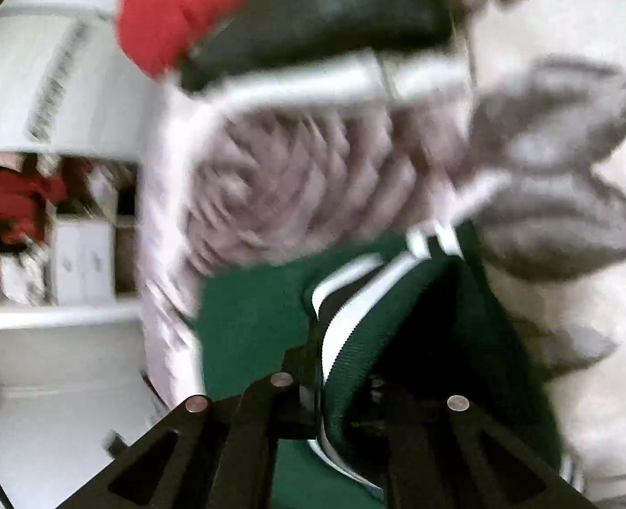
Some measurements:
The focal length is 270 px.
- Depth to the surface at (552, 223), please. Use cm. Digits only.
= 17.3
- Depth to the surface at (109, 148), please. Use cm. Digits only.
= 117.8
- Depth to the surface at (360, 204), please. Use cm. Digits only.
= 30.1
